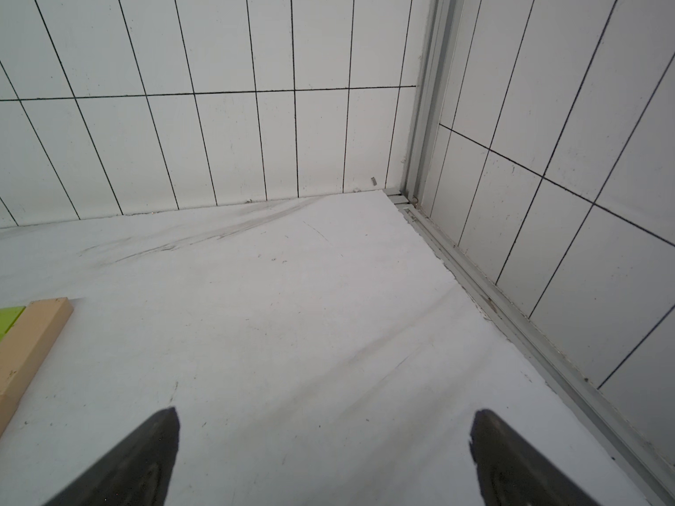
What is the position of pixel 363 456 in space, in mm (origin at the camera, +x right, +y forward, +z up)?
(16, 186, -119)

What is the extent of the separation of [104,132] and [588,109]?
519 millimetres

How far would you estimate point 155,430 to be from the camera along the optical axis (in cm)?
8.1

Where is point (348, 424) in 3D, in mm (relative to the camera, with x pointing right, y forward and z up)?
(7, 201, -108)

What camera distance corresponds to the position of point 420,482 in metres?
0.177

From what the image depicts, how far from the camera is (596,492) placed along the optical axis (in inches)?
7.01

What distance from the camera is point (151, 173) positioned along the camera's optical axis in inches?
16.06

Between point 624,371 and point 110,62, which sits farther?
point 110,62

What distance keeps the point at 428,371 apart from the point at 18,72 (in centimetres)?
51.1

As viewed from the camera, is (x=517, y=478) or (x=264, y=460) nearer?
(x=517, y=478)

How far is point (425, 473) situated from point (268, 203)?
358 millimetres

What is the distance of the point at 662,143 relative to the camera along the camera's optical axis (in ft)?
0.714

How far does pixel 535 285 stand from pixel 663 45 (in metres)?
0.197

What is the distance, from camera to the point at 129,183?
0.406m

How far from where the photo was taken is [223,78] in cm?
37.7

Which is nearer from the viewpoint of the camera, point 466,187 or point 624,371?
point 624,371

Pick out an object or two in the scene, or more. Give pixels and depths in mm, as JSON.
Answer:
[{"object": "table", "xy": [279, 289], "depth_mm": 299}]

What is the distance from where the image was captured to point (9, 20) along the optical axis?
0.966ft
